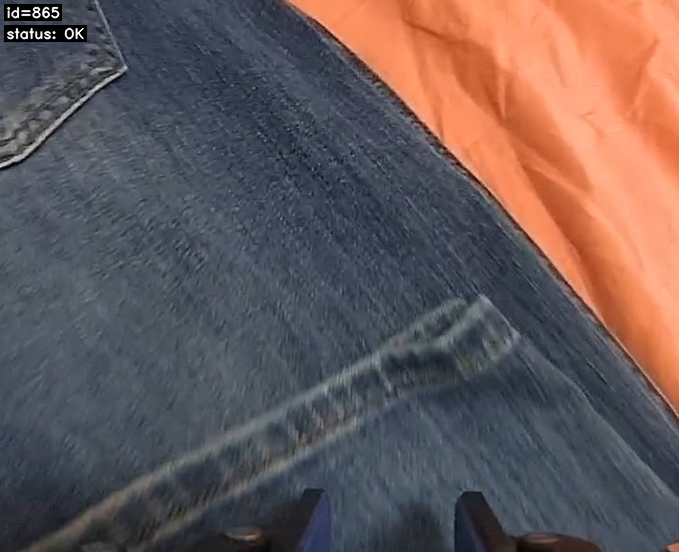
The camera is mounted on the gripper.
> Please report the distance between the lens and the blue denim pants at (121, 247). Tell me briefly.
The camera is 183 mm from the blue denim pants at (121, 247).
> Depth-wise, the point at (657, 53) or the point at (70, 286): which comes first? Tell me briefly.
The point at (70, 286) is closest.
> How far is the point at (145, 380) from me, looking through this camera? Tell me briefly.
I'd estimate 162 mm.
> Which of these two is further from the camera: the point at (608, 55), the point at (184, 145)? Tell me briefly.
The point at (608, 55) is further.
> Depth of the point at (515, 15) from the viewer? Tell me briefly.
The depth is 294 mm.
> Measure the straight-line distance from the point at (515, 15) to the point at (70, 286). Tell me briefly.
Roughly 239 mm.
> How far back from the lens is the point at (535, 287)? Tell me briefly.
It's roughly 206 mm from the lens.
